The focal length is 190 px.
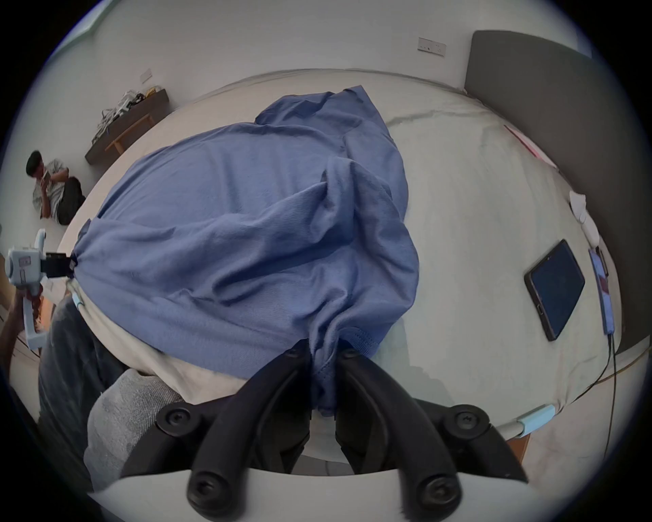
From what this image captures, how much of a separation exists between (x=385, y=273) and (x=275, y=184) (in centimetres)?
14.0

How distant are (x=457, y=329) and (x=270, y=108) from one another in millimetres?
378

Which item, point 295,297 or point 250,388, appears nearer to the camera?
point 250,388

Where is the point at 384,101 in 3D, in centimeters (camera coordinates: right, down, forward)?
(13.6, -37.3, 33.3)

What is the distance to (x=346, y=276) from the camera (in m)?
0.125

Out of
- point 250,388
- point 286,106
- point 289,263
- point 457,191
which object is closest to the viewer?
point 250,388

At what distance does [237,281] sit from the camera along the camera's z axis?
132 millimetres

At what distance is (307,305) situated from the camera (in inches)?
4.57

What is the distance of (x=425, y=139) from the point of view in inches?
9.03

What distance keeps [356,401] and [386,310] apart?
55 mm

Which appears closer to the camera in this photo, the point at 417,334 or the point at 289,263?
the point at 417,334

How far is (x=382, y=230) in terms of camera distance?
0.128 meters

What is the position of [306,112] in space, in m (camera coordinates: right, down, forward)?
(-0.031, -0.232, 0.243)

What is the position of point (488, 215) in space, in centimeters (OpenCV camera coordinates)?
(17.2, -4.9, 15.3)

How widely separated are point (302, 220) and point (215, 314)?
0.307ft

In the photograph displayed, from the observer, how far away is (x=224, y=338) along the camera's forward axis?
4.51 inches

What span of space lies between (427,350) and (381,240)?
0.271 feet

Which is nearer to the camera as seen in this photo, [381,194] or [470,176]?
[381,194]

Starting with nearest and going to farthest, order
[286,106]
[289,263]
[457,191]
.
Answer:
1. [289,263]
2. [457,191]
3. [286,106]

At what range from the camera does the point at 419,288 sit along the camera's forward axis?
0.127 m

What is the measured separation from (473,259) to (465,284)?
0.027 m

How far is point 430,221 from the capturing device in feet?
0.495

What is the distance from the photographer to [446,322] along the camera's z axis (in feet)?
0.373
